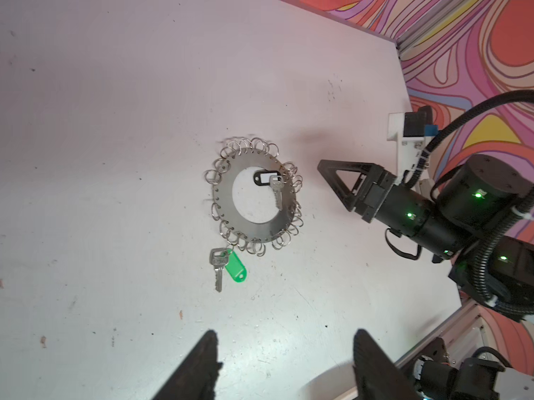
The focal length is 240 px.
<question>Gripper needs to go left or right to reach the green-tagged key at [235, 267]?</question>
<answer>left</answer>
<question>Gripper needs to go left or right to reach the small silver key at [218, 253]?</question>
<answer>left</answer>
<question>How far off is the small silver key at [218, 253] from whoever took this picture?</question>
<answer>32.9 cm</answer>
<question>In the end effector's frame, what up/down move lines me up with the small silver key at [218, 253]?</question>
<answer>down by 11.1 cm</answer>
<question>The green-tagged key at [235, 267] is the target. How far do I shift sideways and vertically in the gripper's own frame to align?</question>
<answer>left by 6.8 cm, then down by 13.2 cm</answer>
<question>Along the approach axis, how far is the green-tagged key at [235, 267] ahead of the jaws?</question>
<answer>20.7 cm</answer>
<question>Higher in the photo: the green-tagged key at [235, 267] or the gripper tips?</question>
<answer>the green-tagged key at [235, 267]</answer>
